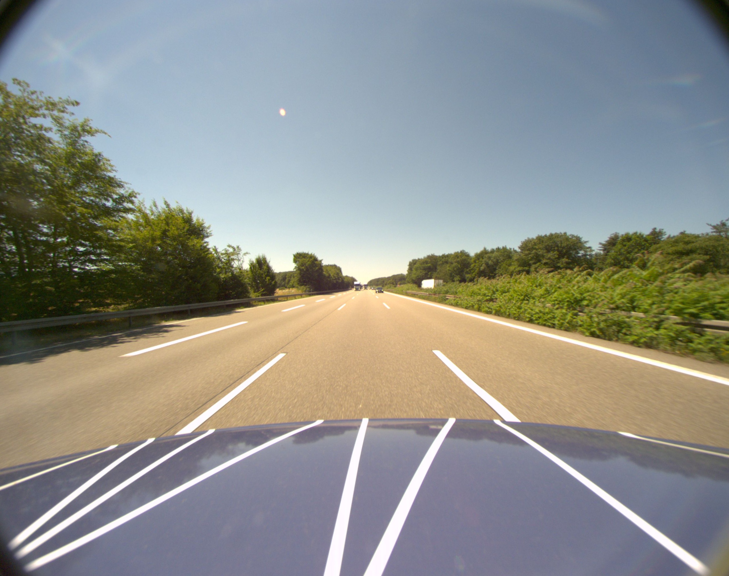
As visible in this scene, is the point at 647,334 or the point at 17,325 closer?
the point at 647,334

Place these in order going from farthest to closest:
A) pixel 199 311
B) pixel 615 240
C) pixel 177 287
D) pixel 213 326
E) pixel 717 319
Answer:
pixel 615 240
pixel 199 311
pixel 177 287
pixel 213 326
pixel 717 319

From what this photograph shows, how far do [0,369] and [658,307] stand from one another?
51.2ft

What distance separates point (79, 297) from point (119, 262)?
3.72 meters

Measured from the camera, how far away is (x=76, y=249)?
12.2m

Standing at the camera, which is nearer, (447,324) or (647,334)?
(647,334)

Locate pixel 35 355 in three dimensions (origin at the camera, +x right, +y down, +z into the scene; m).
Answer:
(-9.26, 1.82, 7.17)

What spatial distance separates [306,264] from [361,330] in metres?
50.9

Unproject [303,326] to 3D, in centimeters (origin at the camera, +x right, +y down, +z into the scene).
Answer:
(-275, 157, 1122)

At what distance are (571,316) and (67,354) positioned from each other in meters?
15.3

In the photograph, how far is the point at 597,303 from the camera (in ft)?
25.5

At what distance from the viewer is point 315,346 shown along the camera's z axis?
7.35 m

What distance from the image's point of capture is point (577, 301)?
26.9 ft

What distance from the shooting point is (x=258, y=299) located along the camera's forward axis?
85.4ft

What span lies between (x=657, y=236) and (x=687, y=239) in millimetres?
16312

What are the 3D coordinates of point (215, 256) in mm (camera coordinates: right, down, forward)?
(-13227, -3030, 22447)

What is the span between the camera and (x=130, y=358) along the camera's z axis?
21.7 feet

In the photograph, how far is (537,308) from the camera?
9.39 meters

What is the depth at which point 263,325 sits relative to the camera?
11.8 m

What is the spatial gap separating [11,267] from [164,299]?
6310mm

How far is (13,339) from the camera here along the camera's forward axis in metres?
9.23

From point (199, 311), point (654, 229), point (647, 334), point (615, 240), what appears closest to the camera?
point (647, 334)

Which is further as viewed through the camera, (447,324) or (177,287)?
(177,287)
